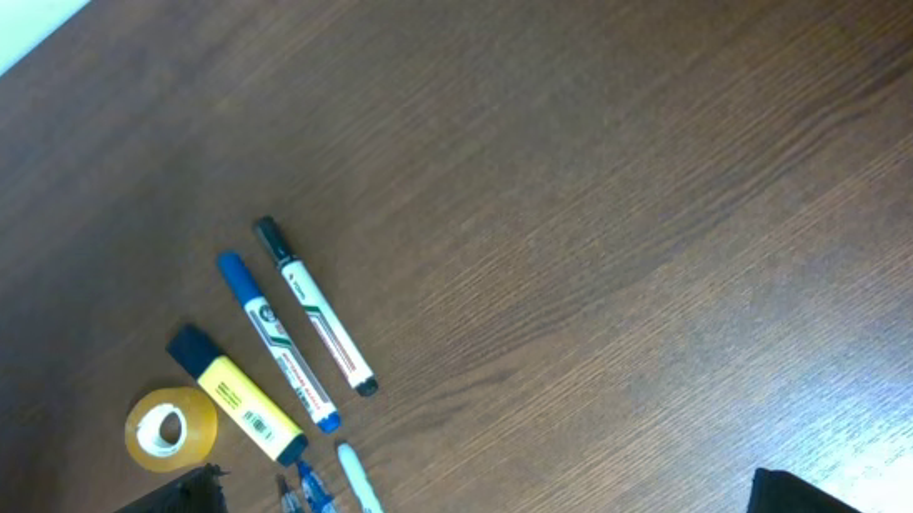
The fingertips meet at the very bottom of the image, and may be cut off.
Q: Say which of the blue marker at (304, 382) and the yellow tape roll at (182, 402) is closer to the gripper's fingertips.
A: The blue marker
Q: How far is the yellow highlighter at (270, 427) in front of your fingers, counting only the direction they point? [centimeters] No need to be exact.
A: 21 centimeters
Q: Are the gripper fingertips closer than 20 centimeters to the blue pen at (319, 500)? Write 1 for yes and 0 for no.
A: 0
Q: Sideways, where's the yellow highlighter at (270, 427) compared to the fingertips? [centimeters] No need to be exact.
A: 14 centimeters to the left
